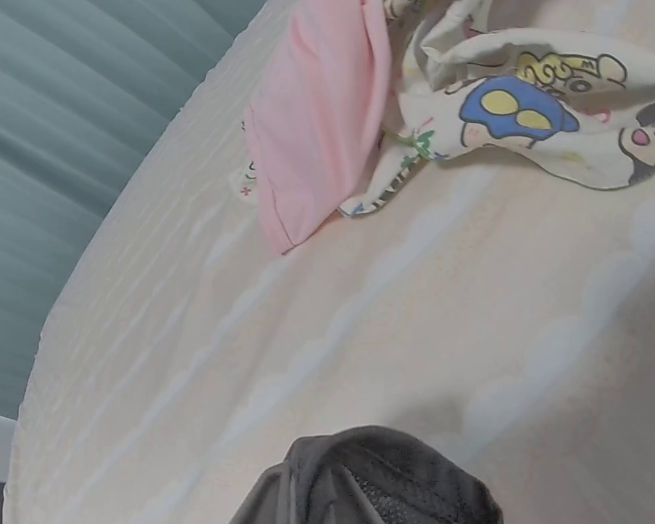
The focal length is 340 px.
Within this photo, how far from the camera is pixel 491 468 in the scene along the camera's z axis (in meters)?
0.096

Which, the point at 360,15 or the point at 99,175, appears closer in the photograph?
the point at 360,15

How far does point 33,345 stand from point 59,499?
1.707 metres

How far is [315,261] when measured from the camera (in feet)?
0.657

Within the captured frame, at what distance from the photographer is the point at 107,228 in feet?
2.840

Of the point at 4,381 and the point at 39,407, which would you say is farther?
the point at 4,381

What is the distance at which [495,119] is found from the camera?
0.402ft

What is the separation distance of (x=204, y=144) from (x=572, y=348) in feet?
1.751

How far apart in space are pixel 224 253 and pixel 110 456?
8.96 inches

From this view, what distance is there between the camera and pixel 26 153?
103.9cm

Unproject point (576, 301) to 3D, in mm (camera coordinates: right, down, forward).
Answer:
(86, 12, 105)

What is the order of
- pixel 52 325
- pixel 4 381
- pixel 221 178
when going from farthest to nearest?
pixel 4 381 > pixel 52 325 > pixel 221 178

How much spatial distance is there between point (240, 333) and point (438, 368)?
13.4 cm

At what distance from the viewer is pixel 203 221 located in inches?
13.67

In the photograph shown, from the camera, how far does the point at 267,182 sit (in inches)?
9.08

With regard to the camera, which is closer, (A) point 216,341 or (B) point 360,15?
(B) point 360,15

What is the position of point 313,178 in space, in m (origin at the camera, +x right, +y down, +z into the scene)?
(-0.008, -0.048, 0.197)

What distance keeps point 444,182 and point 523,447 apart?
4.75 inches

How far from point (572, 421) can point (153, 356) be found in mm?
312

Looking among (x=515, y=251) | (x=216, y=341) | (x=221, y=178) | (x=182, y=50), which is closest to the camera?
(x=515, y=251)

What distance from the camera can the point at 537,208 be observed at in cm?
13.0

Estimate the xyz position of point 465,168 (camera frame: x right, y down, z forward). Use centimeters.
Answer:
(6.7, -4.6, 16.2)

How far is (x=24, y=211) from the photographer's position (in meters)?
1.138
